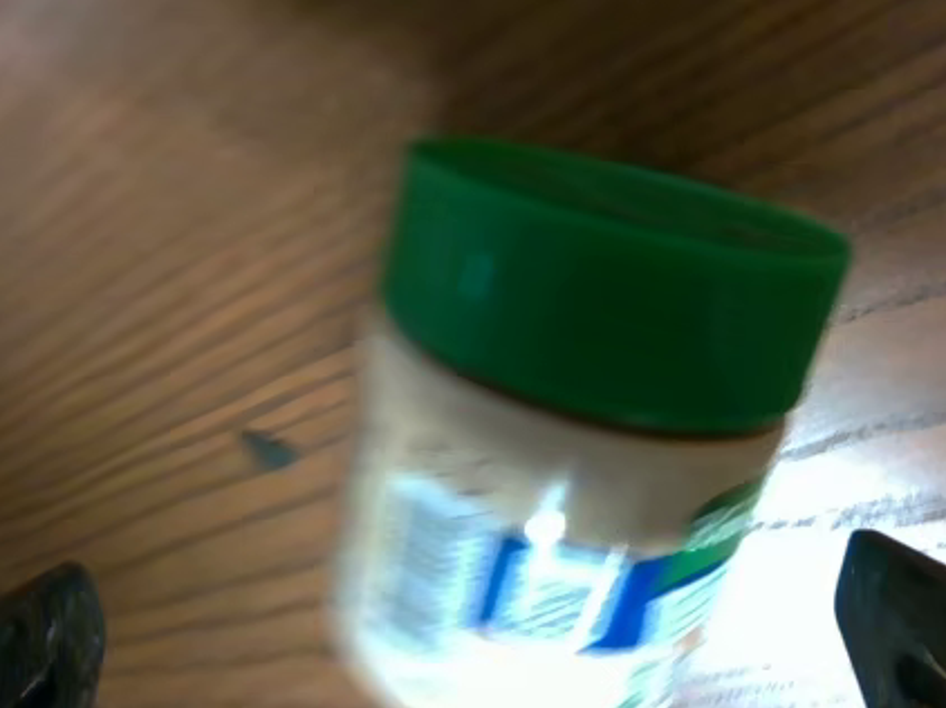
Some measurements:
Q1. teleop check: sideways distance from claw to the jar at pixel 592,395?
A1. right 1.7 cm

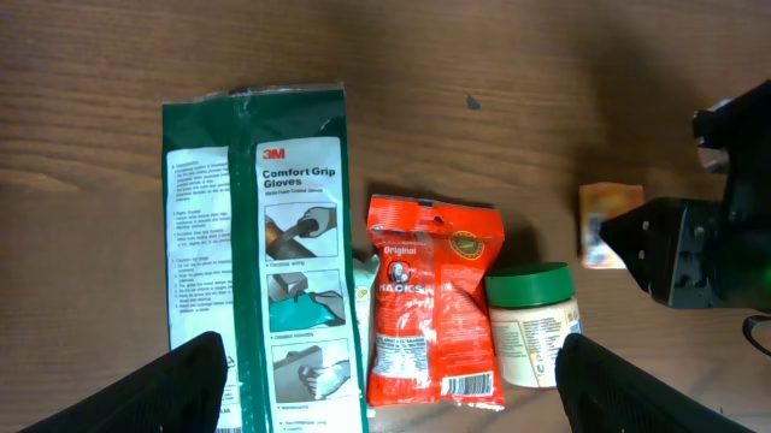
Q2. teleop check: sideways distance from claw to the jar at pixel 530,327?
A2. right 10.2 cm

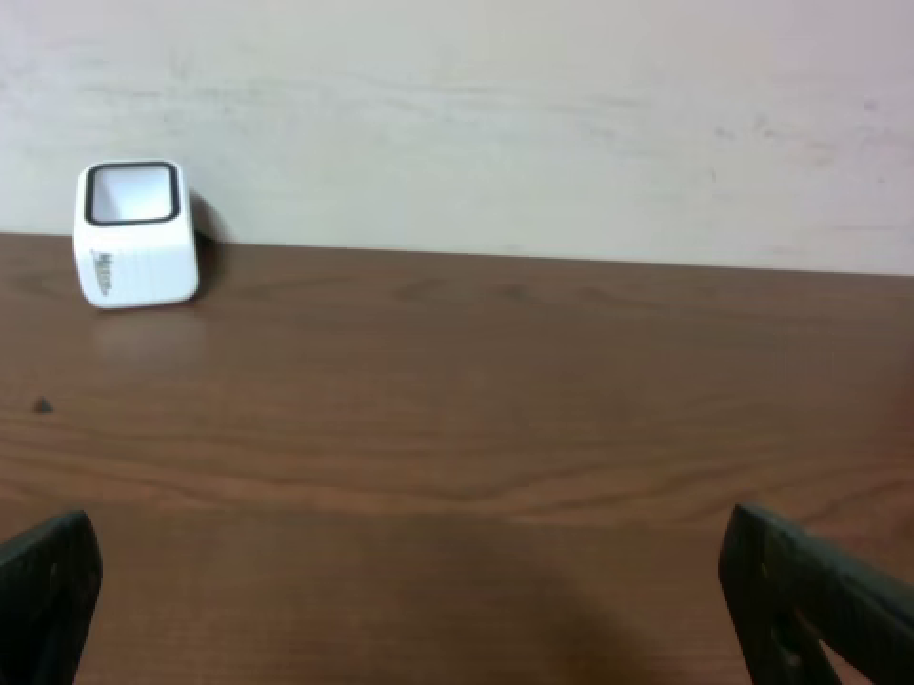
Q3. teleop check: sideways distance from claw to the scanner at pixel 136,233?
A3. left 20.2 cm

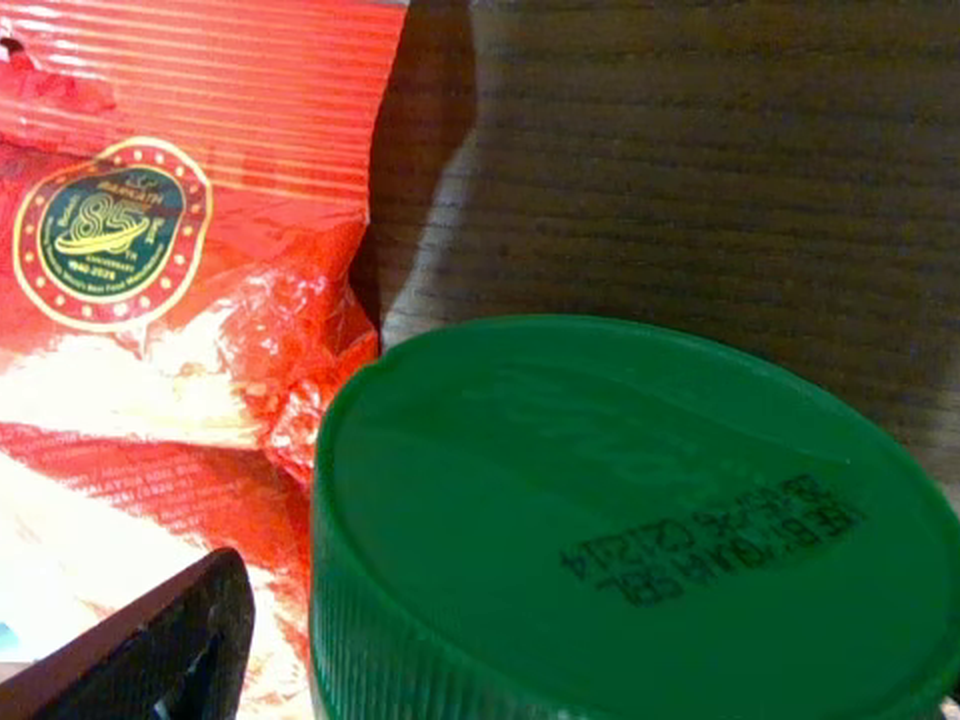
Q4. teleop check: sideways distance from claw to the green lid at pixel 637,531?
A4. right 1.2 cm

